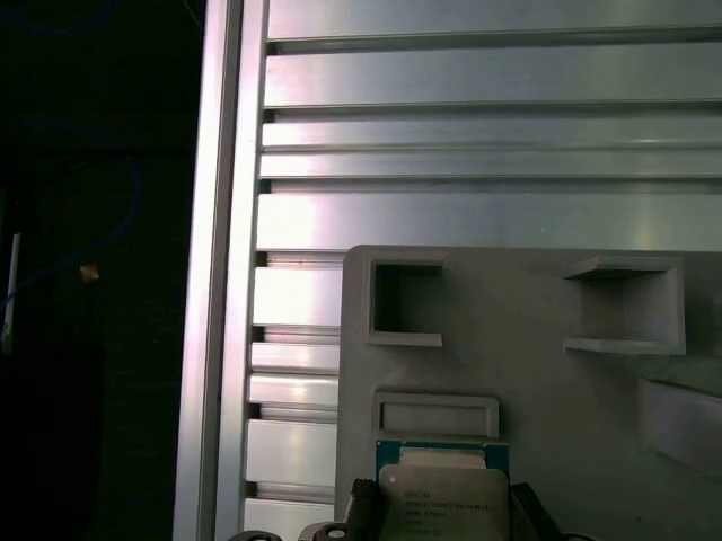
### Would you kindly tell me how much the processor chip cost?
I can't tell the chip's price from a photo.

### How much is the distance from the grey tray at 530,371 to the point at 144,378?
~1010 millimetres.

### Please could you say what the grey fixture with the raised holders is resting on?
On the ridged metal surface.

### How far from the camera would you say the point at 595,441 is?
~206 millimetres.

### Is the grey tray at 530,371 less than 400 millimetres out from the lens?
Yes.

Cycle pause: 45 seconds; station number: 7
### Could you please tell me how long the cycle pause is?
45 seconds.

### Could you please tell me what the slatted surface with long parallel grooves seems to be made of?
It seems to be made of shiny, silvery metal, possibly aluminium.

